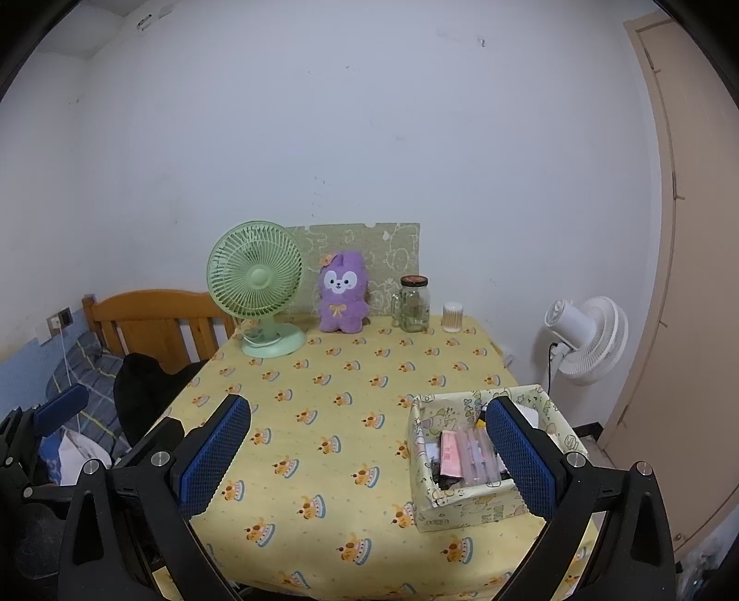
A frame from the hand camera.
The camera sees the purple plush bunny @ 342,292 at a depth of 0.744 m.
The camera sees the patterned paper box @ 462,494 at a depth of 0.215 m.
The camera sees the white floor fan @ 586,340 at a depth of 0.654 m.
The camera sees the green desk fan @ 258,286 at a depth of 0.551 m.
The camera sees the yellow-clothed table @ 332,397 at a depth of 0.517 m.
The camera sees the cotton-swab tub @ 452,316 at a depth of 0.735 m.
